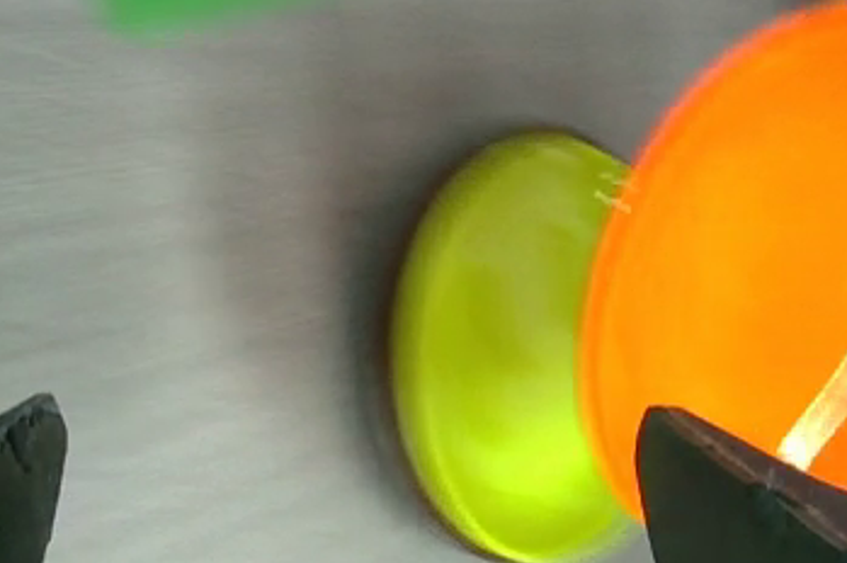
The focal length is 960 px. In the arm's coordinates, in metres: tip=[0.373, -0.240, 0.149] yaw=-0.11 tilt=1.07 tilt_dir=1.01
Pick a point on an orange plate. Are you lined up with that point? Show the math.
Orange plate: at (828, 161)
Where the gripper would land if lowered straight down: (59, 388)
Error right in the image ≈ 0.176 m
Error up in the image ≈ 0.063 m
Image right, in the arm's axes = (cos(yaw), sin(yaw)) = (cos(-0.11), sin(-0.11)) = (0.994, -0.110)
Image up, in the arm's axes = (-sin(yaw), cos(yaw)) = (0.110, 0.994)
Move = error right × image right + error up × image up = 0.176 × (0.994, -0.110) + 0.063 × (0.110, 0.994) = (0.182, 0.043) m
New position = tip + move = (0.373, -0.240) + (0.182, 0.043) = (0.555, -0.197) m
Distance to move = √(0.182² + 0.043²) = 0.187 m
Lined up (within 0.02 m)? 0.187 ≥ 0.02, so no
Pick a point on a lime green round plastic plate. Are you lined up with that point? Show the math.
Lime green round plastic plate: at (489, 302)
Where the gripper would land if lowered straight down: (59, 388)
Error right in the image ≈ 0.147 m
Error up in the image ≈ 0.025 m
Image right, in the arm's axes = (cos(yaw), sin(yaw)) = (cos(-0.11), sin(-0.11)) = (0.994, -0.110)
Image up, in the arm's axes = (-sin(yaw), cos(yaw)) = (0.110, 0.994)
Move = error right × image right + error up × image up = 0.147 × (0.994, -0.110) + 0.025 × (0.110, 0.994) = (0.149, 0.009) m
New position = tip + move = (0.373, -0.240) + (0.149, 0.009) = (0.522, -0.231) m
Distance to move = √(0.149² + 0.009²) = 0.149 m
Lined up (within 0.02 m)? 0.149 ≥ 0.02, so no
